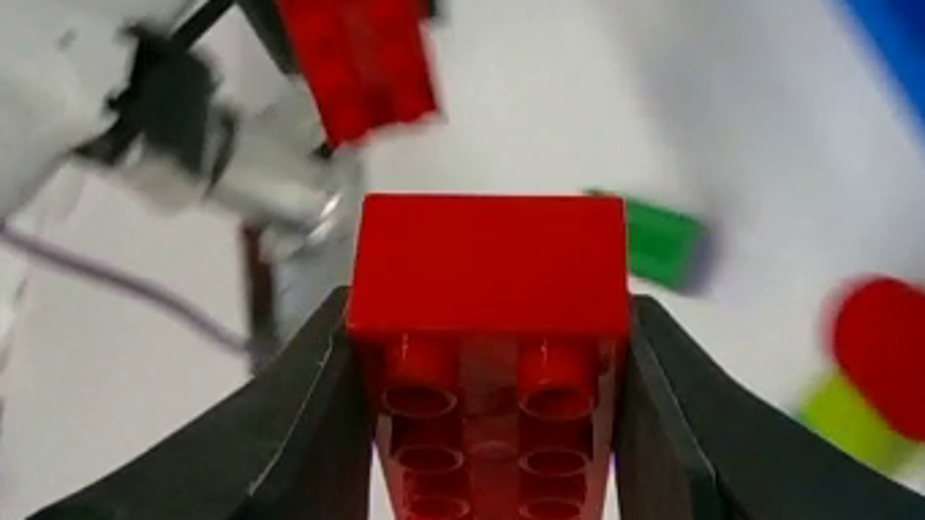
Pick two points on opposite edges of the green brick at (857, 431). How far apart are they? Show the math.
Physical size ≈ 3.6 cm
Edges: (813, 391), (897, 469)
Apparent size = √((897 - 813)² + (469 - 391)²) = 115 px
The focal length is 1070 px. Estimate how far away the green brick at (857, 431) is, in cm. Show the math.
Distance = focal length × physical size / apparent size = 1070 × 3.6 / 115 = 33.5 cm
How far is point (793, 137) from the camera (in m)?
0.449
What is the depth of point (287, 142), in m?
0.669
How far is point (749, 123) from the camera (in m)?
0.468
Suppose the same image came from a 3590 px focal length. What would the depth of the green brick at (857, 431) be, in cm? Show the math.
Distance = focal length × physical size / apparent size = 3590 × 3.6 / 115 = 112.4 cm
